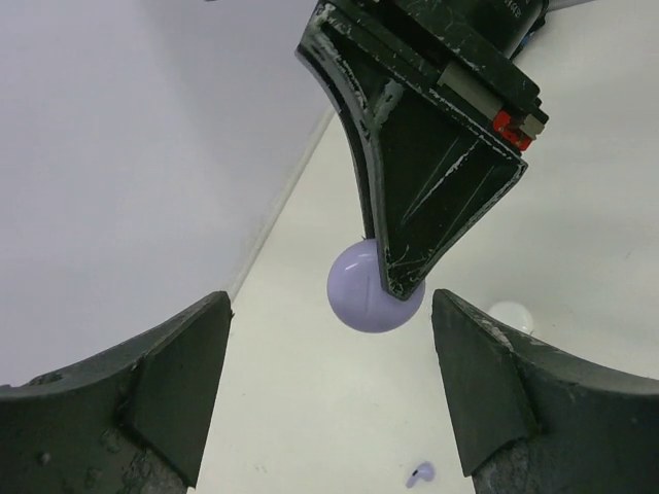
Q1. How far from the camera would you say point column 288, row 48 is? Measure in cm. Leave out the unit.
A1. 75.7

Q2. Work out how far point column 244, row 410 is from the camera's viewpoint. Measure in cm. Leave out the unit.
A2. 59.8

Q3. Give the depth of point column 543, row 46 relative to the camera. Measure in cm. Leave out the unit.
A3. 57.7

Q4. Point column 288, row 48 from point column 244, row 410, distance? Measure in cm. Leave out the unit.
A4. 64.1

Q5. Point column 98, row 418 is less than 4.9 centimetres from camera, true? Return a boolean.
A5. false

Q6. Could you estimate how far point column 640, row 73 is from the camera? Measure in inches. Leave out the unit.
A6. 18.3

